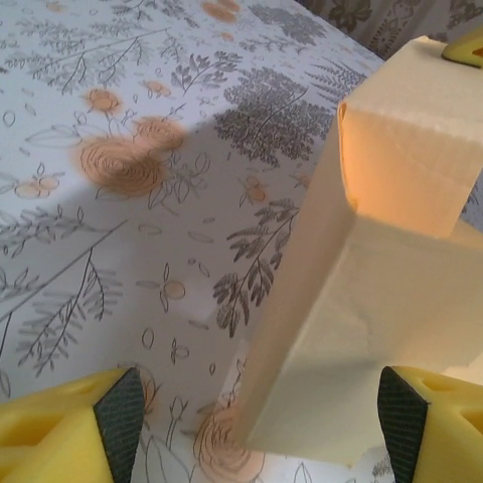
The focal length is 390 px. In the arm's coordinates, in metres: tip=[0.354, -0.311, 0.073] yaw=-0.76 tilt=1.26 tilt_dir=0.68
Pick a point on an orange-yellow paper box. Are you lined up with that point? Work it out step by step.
Orange-yellow paper box: pixel (400, 284)
Spot straight below the gripper: (196, 454)
Gap right in the picture ≈ 0.013 m
Gap up in the picture ≈ 0.005 m
Picture right, in the arm's axes = (cos(yaw), sin(yaw)) = (cos(-0.76), sin(-0.76)) = (0.725, -0.689)
Picture up, in the arm's axes = (-sin(yaw), cos(yaw)) = (0.689, 0.725)
Move = gap right * picture right + gap up * picture up = 0.013 * (0.725, -0.689) + 0.005 * (0.689, 0.725) = (0.013, -0.005) m
New position = tip + move = (0.354, -0.311) + (0.013, -0.005) = (0.367, -0.316) m
Distance to move = sqrt(0.013^2 + (-0.005)^2) = 0.014 m
Lined up (within 0.02 m)? 0.014 < 0.02, so yes
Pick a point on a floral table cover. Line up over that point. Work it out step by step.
Floral table cover: pixel (125, 146)
Spot straight below the gripper: (196, 454)
Gap right in the picture ≈ -0.058 m
Gap up in the picture ≈ 0.146 m
Picture right, in the arm's axes = (cos(yaw), sin(yaw)) = (cos(-0.76), sin(-0.76)) = (0.725, -0.689)
Picture up, in the arm's axes = (-sin(yaw), cos(yaw)) = (0.689, 0.725)
Move = gap right * picture right + gap up * picture up = -0.058 * (0.725, -0.689) + 0.146 * (0.689, 0.725) = (0.059, 0.146) m
New position = tip + move = (0.354, -0.311) + (0.059, 0.146) = (0.413, -0.165) m
Distance to move = sqrt(0.059^2 + 0.146^2) = 0.157 m
Already lined up (within 0.02 m)? 0.157 >= 0.02, so no
